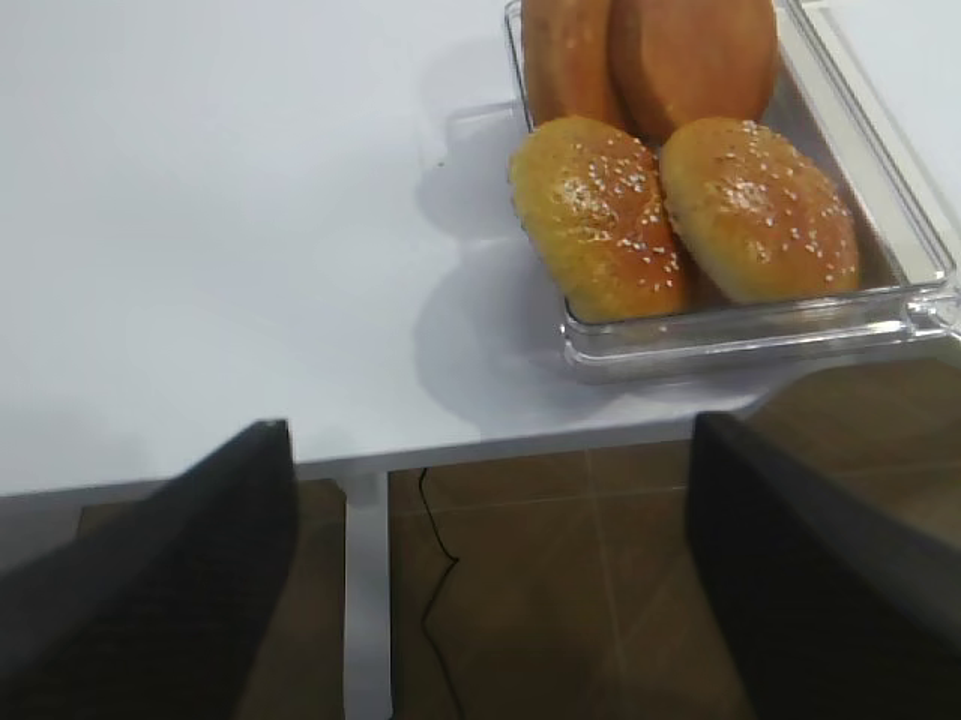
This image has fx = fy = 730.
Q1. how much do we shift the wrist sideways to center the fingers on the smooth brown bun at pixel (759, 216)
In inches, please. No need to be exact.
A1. Approximately 4 in to the right.

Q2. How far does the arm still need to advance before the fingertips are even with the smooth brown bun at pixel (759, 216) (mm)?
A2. 145 mm from the fingertips.

